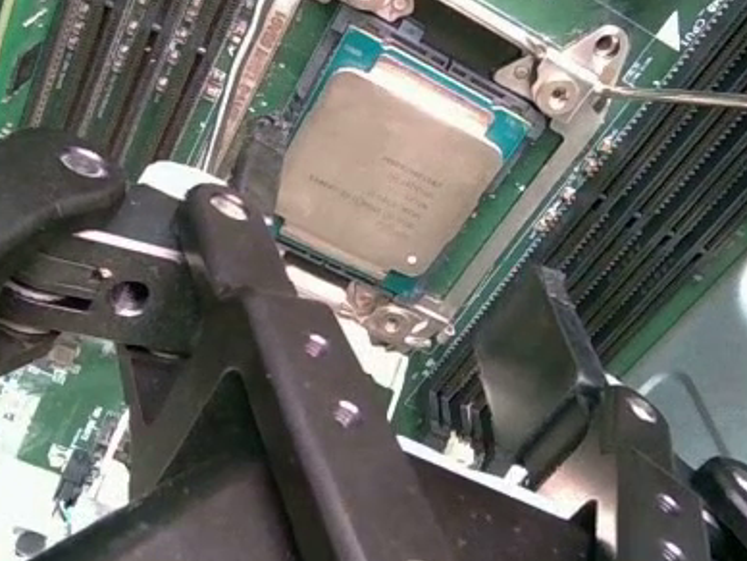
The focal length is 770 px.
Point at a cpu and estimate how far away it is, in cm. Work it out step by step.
Location: (389, 174)
Edge pixels: (341, 261), (444, 71)
Apparent size = sqrt((444 - 341)^2 + (261 - 71)^2) = 216 px
Real size: about 5.0 cm
Distance = focal length * real size / apparent size = 770 * 5.0 / 216 = 17.8 cm
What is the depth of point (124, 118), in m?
0.17
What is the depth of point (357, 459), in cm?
7.2
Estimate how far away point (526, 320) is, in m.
0.14
